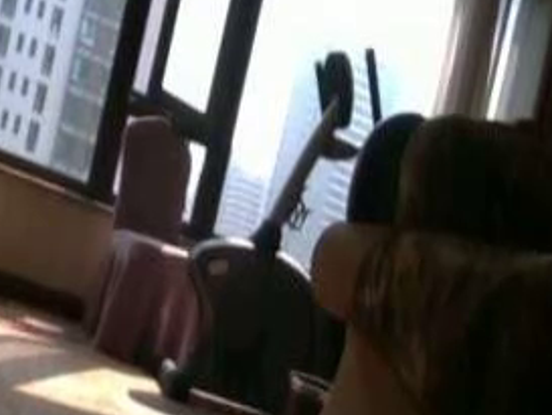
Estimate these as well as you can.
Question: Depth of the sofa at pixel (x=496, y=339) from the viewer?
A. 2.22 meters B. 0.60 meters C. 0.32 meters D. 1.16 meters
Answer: D

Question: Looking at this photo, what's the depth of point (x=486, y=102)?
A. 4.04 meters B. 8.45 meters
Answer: A

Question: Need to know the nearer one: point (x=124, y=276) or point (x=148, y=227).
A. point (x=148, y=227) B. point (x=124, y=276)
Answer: B

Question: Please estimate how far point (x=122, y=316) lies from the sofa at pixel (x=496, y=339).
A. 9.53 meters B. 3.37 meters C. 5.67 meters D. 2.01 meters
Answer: D

